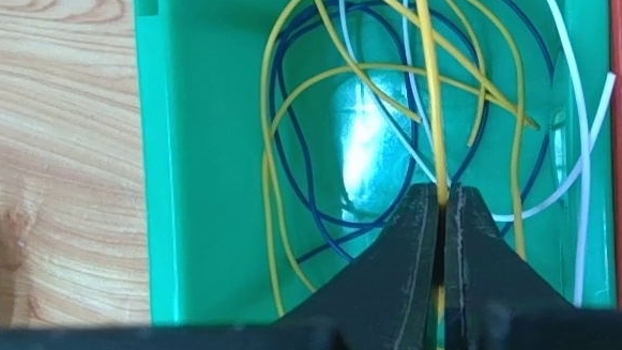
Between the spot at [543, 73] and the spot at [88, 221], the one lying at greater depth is the spot at [88, 221].
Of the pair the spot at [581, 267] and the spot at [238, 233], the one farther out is the spot at [238, 233].
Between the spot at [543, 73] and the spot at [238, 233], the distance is 112 mm.
